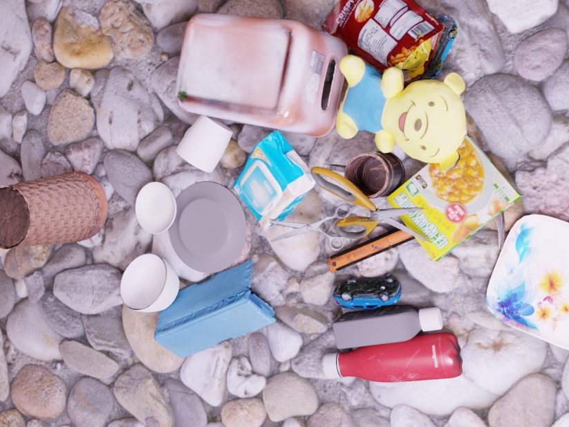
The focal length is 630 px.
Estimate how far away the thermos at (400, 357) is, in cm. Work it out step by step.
Opposite edges: (322, 367), (460, 352)
Physical span parallel to the image plane ≈ 23.6 cm
Apparent span = √((460 − 322)² + (367 − 352)²) = 139 px
Distance = focal length × physical span ÷ apparent span = 630 × 23.6 ÷ 139 = 107.0 cm
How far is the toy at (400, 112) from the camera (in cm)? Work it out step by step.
Opposite edges: (339, 107), (466, 130)
Physical span parallel to the image plane ≈ 20.3 cm
Apparent span = √((466 − 339)² + (130 − 107)²) = 129 px
Distance = focal length × physical span ÷ apparent span = 630 × 20.3 ÷ 129 = 99.1 cm
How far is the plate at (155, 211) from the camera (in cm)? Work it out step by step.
Opposite edges: (154, 181), (154, 234)
Physical span parallel to the image plane ≈ 10.8 cm
Apparent span = 234 − 181 = 53 px
Distance = focal length × physical span ÷ apparent span = 630 × 10.8 ÷ 53 = 128.4 cm
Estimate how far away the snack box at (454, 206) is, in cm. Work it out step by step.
Opposite edges: (408, 227), (493, 164)
Physical span parallel to the image plane ≈ 17.0 cm
Apparent span = √((493 − 408)² + (227 − 164)²) = 106 px
Distance = focal length × physical span ÷ apparent span = 630 × 17.0 ÷ 106 = 101.0 cm
